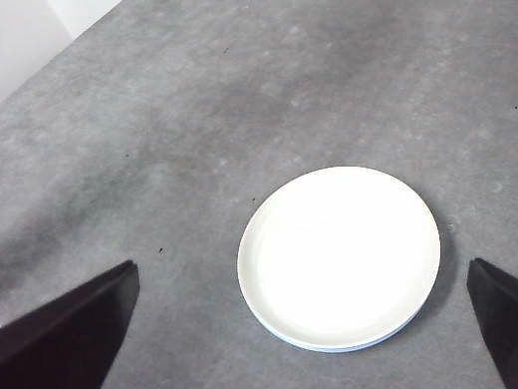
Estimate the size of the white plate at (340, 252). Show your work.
Physical size ≈ 20.1 cm
Opposite edges: (268, 329), (410, 187)
Size in pixels = √((410 − 268)² + (329 − 187)²) = 201 px
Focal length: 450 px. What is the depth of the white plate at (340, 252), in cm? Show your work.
Depth = focal length × physical size ÷ size in pixels = 450 × 20.1 ÷ 201 = 45.0 cm
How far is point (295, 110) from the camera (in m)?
0.630
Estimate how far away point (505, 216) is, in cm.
46.6
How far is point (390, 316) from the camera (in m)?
0.408
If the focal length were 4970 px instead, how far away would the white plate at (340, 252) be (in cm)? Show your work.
Depth = focal length × physical size ÷ size in pixels = 4970 × 20.1 ÷ 201 = 497.0 cm
